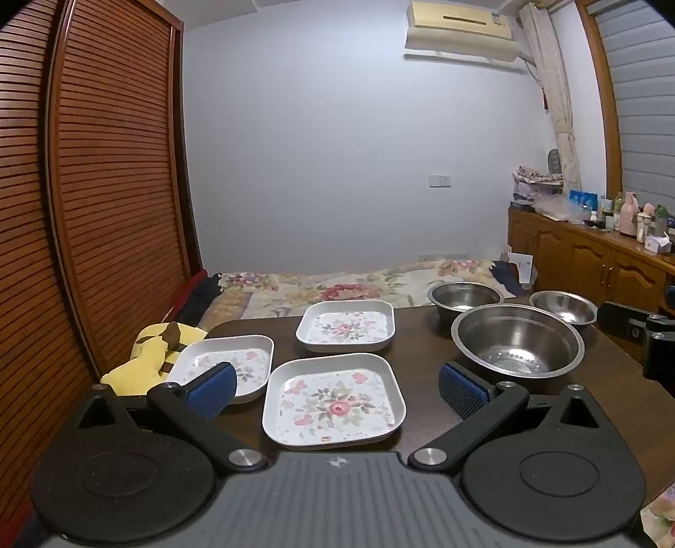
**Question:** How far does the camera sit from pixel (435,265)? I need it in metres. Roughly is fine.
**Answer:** 1.63 m

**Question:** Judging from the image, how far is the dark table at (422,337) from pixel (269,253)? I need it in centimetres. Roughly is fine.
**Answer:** 210 cm

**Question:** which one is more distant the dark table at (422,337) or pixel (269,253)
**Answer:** Pixel (269,253)

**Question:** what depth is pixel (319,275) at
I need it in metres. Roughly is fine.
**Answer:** 1.67 m

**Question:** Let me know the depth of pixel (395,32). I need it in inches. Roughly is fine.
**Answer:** 70 in

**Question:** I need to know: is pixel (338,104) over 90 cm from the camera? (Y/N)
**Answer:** Y

